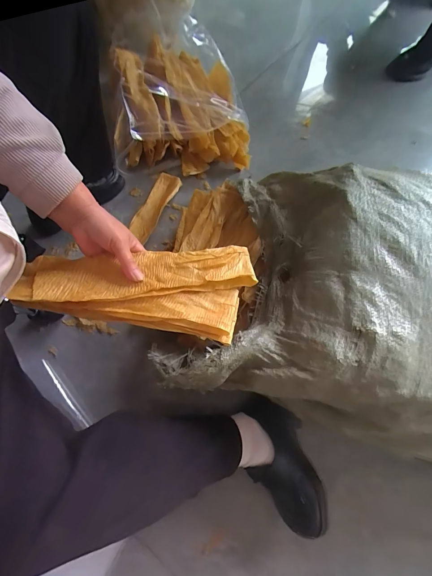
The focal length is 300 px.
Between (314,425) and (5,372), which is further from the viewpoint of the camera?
(314,425)

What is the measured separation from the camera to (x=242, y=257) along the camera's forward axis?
431 millimetres

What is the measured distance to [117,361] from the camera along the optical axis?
675 millimetres

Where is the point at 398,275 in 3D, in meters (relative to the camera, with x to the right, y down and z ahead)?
(0.284, -0.019, 0.459)

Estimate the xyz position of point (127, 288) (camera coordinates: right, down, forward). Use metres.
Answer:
(-0.118, 0.000, 0.397)

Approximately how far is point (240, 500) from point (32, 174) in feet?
2.228

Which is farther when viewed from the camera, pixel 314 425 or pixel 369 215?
pixel 314 425

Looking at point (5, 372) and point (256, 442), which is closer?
point (5, 372)

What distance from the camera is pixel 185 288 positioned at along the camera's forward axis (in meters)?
0.396

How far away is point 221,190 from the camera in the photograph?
712 mm

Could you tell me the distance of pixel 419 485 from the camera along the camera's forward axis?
1.969ft

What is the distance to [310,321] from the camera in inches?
18.30

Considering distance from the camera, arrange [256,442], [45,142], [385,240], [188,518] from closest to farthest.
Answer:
[45,142], [385,240], [256,442], [188,518]

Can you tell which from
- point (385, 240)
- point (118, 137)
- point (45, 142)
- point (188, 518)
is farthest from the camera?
point (118, 137)

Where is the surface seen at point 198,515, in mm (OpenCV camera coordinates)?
(-35, 457, 592)

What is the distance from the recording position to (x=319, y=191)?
530mm

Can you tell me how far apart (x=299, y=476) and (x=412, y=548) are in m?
0.281

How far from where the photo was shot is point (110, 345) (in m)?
0.681

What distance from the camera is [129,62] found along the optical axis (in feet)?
2.681

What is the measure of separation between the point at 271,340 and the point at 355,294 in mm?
147

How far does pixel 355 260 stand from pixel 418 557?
1.947 feet

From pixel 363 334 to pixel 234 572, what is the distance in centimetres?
51.9

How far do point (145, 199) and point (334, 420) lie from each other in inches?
26.39
